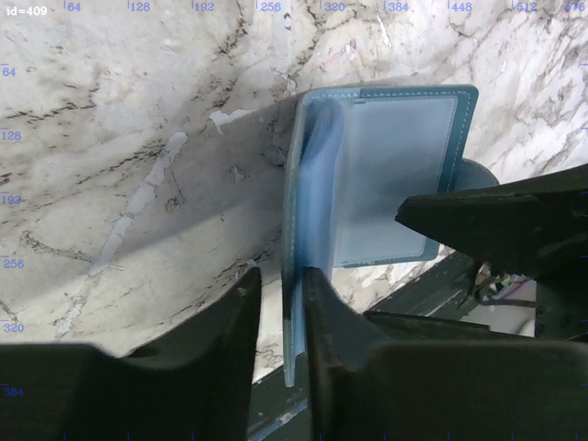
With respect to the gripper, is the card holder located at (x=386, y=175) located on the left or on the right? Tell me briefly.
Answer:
I'm going with right.
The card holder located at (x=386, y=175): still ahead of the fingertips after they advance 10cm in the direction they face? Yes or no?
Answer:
no
